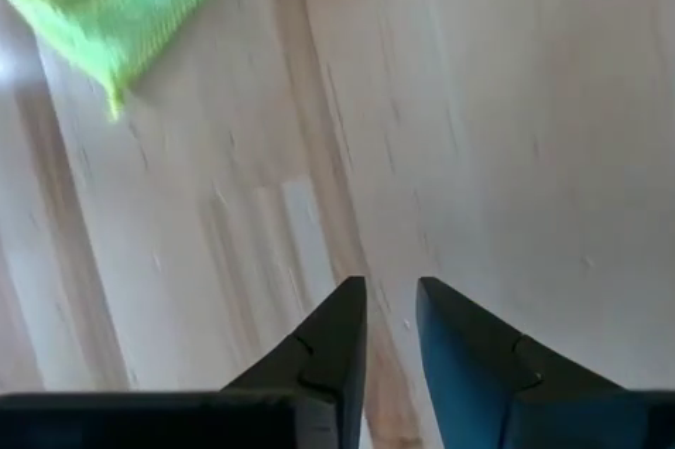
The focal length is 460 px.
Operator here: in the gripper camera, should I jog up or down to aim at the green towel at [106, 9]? up
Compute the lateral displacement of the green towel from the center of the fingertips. 8.3 centimeters left
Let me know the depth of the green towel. 13.1 centimeters
